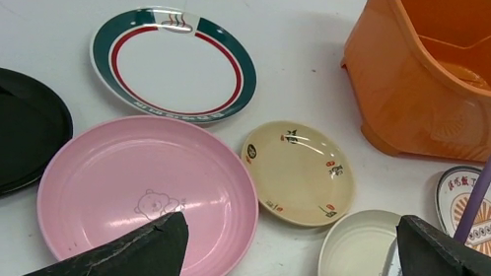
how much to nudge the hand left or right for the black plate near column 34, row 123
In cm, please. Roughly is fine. 26 cm to the left
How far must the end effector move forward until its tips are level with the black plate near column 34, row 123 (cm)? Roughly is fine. 20 cm
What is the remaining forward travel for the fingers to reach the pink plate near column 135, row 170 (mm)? 181 mm
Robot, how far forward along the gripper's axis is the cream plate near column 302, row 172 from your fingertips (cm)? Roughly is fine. 24 cm
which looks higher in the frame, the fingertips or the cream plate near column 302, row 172 The cream plate near column 302, row 172
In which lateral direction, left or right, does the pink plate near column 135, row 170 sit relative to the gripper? Left
